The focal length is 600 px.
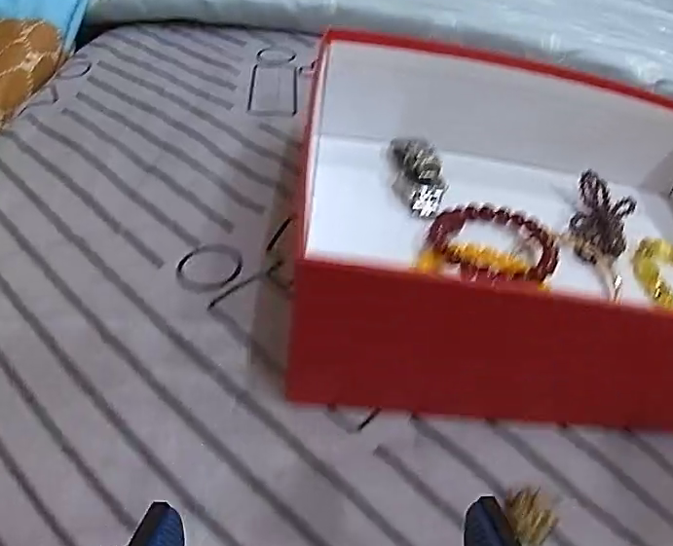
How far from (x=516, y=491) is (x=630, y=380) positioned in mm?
54

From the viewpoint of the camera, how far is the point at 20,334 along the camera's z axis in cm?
20.3

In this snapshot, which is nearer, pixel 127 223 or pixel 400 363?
pixel 400 363

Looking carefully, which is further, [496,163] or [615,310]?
[496,163]

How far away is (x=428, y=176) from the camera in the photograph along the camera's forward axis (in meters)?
0.29

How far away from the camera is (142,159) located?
0.964 ft

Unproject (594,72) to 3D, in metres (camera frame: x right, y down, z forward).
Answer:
(0.206, -0.166, 0.433)

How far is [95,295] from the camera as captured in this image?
0.725 ft

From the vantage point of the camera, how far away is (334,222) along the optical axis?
27.2 centimetres

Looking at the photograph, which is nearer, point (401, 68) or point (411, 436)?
point (411, 436)

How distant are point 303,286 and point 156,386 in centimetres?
7.2

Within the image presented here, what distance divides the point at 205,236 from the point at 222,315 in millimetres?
47

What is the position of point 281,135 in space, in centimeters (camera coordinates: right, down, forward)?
(-3.0, -7.6, 32.6)

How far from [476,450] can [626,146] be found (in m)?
0.22

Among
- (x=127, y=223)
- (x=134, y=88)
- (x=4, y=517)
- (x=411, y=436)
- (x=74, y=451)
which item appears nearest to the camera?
(x=4, y=517)

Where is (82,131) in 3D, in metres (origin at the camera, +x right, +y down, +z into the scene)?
(-0.141, -0.083, 0.310)

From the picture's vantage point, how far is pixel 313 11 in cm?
42.4

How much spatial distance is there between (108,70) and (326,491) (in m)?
0.33

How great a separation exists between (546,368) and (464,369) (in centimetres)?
2.7

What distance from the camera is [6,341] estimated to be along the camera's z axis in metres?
0.20

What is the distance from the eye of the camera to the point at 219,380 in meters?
0.20

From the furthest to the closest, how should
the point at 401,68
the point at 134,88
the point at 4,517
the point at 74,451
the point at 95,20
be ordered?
1. the point at 95,20
2. the point at 134,88
3. the point at 401,68
4. the point at 74,451
5. the point at 4,517

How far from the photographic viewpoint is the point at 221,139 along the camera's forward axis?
0.32 m
